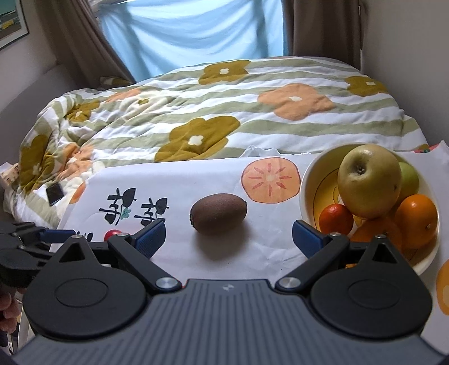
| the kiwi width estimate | 0.046 m |
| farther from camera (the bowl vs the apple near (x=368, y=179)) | the bowl |
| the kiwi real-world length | 0.067 m |
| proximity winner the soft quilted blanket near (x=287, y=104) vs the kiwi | the kiwi |
